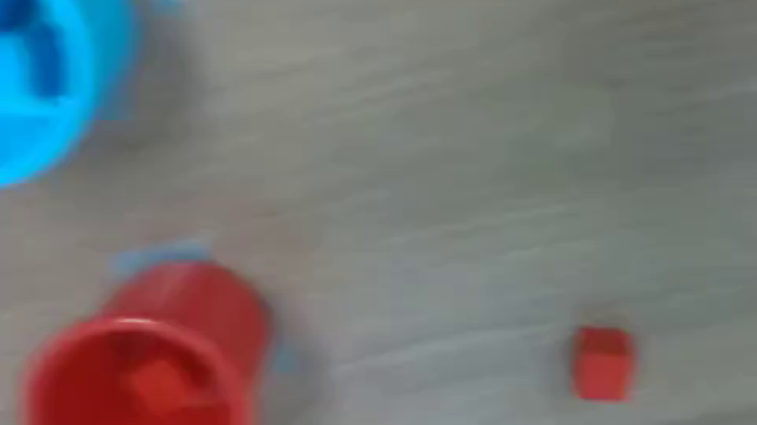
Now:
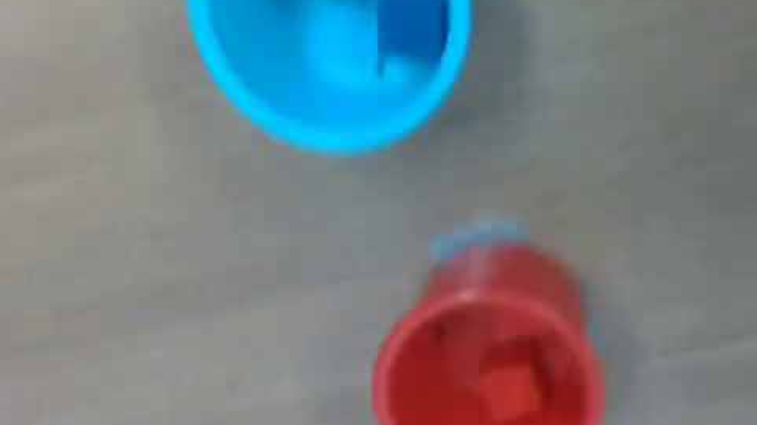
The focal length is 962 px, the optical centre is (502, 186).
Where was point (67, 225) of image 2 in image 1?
out of view
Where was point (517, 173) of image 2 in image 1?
[200, 196]
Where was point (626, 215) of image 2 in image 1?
[311, 235]
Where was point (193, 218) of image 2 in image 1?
out of view
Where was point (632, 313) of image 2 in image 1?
[326, 326]
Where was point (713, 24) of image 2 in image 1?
[375, 58]
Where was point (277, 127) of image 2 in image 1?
out of view
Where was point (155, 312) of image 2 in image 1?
out of view
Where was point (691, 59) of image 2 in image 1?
[357, 90]
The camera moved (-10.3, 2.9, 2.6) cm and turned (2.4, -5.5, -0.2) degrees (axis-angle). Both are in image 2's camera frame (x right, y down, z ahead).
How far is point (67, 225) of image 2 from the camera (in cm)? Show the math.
In image 1: out of view, so can't triangulate
Depth by eye ≈ 45.9 cm
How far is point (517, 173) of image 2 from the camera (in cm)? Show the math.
In image 1: (200, 196)
Lens distortion: small
Without the rotation = (200, 196) rotated by (-2.4, 5.5, 0.2) degrees = (298, 235)
Disparity in x = 298 − 517 = -219 px
Pixels from centre = 298 − 502 = -204 px
Depth = (focal length × move right − pixels from centre × move ahead) ÷ disparity = (962 × (-10.3) − (-204) × 2.6) ÷ (-219) = (-9908.6 − (-530.4)) ÷ (-219) = -9378.2 ÷ (-219) = 42.8 cm
